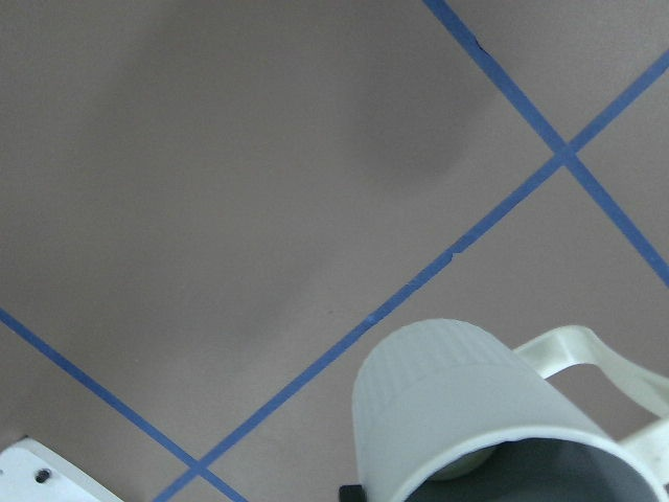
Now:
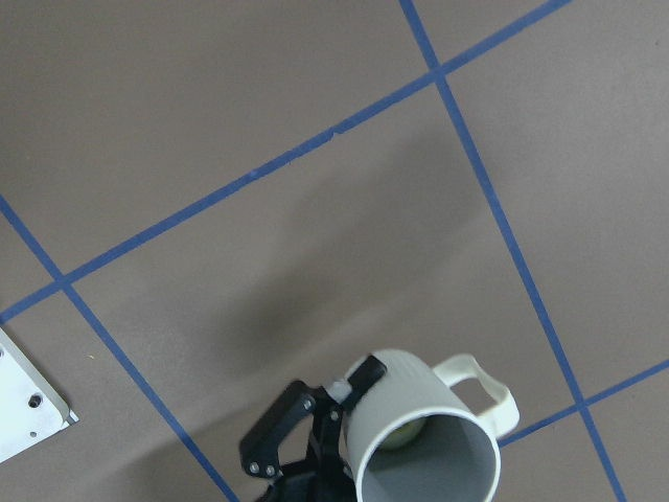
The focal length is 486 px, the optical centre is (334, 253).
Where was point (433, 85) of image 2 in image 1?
[562, 168]
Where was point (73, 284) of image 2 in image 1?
[209, 467]
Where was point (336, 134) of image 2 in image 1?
[455, 254]
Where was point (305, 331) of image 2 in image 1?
hidden
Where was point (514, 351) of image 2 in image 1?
out of view
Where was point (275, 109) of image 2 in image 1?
[379, 245]
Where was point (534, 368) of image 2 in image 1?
out of view
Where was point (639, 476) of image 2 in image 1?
out of view
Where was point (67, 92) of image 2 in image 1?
[157, 286]
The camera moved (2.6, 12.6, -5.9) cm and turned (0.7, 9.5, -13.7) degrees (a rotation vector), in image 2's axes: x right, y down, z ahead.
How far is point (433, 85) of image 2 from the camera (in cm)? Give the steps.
Same point in image 1: (562, 168)
Lens distortion: small
Corrected for the turn = (562, 168) rotated by (-0.7, -9.5, 13.7) degrees = (482, 223)
Disparity in y = 223 - 85 = 138 px
Pixels from centre = 223 - 253 = -30 px
Depth = (focal length * move down - pixels from centre * move ahead) / disparity = (486 * 12.6 - (-30) * (-5.9)) / 138 = (6123.6 - 177) / 138 = 5946.6 / 138 = 43.1 cm
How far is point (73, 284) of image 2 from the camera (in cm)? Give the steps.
Same point in image 1: (209, 467)
Lens distortion: small
Corrected for the turn = (209, 467) rotated by (-0.7, -9.5, 13.7) degrees = (65, 441)
Disparity in y = 441 - 284 = 157 px
Pixels from centre = 441 - 253 = 188 px
Depth = (focal length * move down - pixels from centre * move ahead) / disparity = (486 * 12.6 - 188 * (-5.9)) / 157 = (6123.6 - (-1109.2)) / 157 = 7232.8 / 157 = 46.1 cm
